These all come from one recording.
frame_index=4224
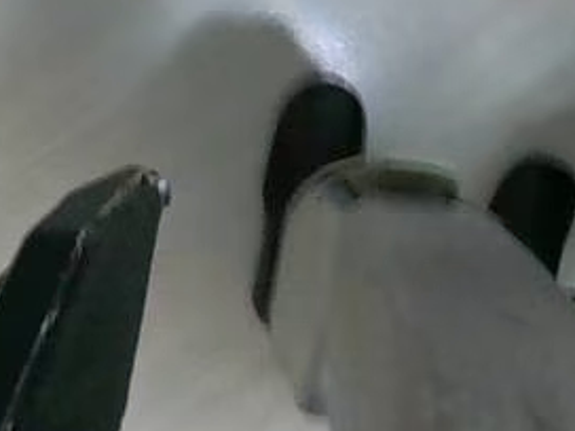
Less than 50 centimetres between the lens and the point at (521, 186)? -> No
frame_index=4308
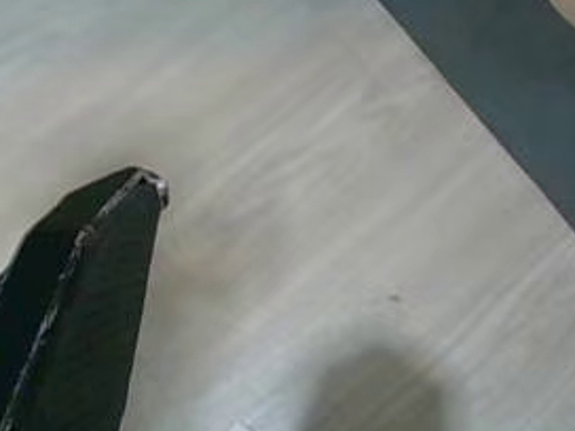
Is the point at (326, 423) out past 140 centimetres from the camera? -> No
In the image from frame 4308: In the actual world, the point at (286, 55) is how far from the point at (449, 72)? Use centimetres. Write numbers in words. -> Twelve centimetres
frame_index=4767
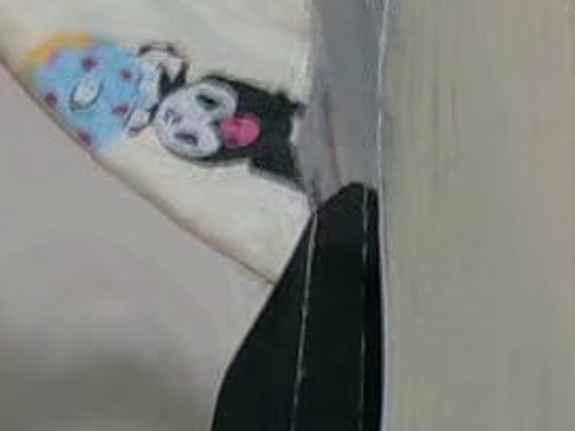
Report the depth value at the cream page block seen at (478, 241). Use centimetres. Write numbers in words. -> Seven centimetres
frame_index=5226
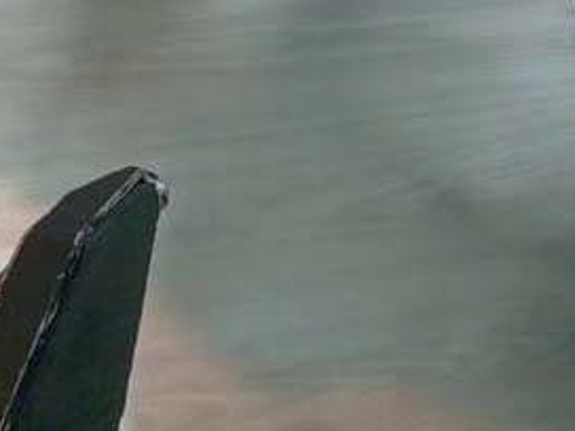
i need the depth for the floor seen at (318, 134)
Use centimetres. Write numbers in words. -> Seventy-one centimetres
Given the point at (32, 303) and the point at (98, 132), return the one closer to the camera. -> The point at (32, 303)
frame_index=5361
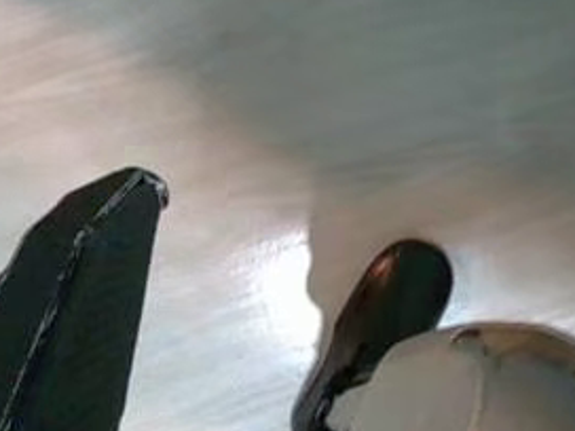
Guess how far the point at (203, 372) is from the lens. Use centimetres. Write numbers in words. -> Sixty-nine centimetres
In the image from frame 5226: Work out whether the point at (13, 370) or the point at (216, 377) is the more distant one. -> The point at (216, 377)
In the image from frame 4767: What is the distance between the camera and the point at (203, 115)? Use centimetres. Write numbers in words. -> Seventy-nine centimetres
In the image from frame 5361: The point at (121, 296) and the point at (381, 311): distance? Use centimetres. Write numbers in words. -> Fifty-six centimetres
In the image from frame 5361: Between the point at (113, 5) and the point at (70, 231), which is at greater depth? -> The point at (113, 5)
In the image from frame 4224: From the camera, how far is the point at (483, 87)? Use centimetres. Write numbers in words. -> Sixty-three centimetres
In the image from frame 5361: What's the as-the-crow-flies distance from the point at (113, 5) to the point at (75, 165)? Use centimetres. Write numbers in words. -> Thirteen centimetres
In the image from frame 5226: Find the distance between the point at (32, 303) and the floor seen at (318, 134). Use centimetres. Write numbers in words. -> Sixty-three centimetres
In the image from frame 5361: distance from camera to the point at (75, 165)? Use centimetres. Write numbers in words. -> Sixty-seven centimetres
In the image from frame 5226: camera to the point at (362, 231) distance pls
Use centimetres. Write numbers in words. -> Seventy centimetres
